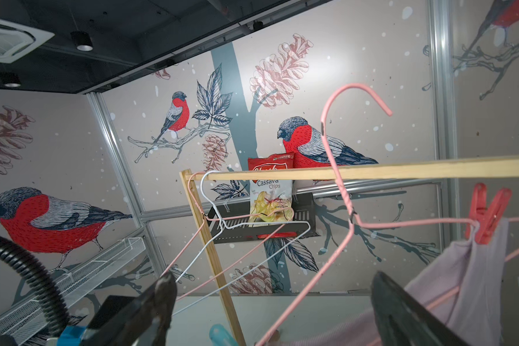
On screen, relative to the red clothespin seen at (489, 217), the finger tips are lower.
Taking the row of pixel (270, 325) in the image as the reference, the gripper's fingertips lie above it.
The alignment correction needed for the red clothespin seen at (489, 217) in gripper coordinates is 21 cm to the right and 4 cm down.
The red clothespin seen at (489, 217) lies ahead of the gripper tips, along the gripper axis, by 9 cm.
